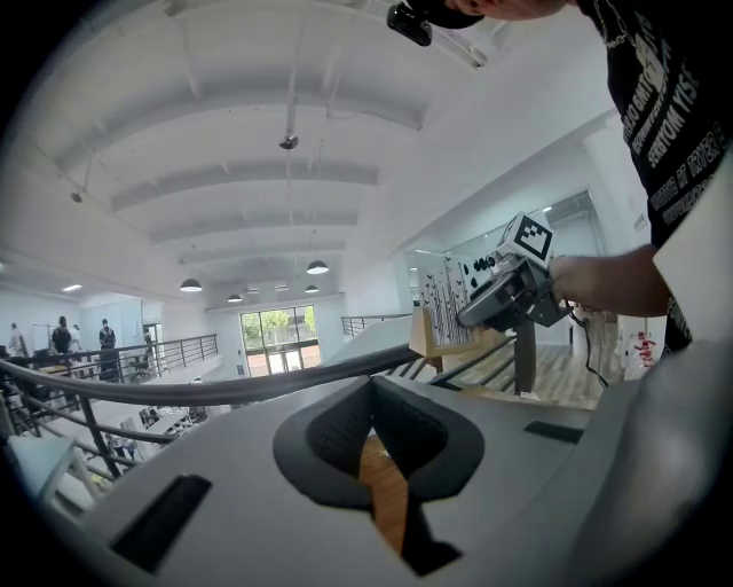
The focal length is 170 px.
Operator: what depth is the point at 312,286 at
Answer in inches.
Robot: Approx. 236.8 inches.
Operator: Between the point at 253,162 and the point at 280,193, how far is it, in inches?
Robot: Approx. 36.5 inches.
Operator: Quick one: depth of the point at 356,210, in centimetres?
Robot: Approx. 428.3 centimetres.
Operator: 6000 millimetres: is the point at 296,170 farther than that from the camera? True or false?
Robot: False.
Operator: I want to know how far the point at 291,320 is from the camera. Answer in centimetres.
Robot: Approx. 605.2 centimetres.
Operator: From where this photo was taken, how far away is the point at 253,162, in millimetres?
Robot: Approx. 2130 millimetres.
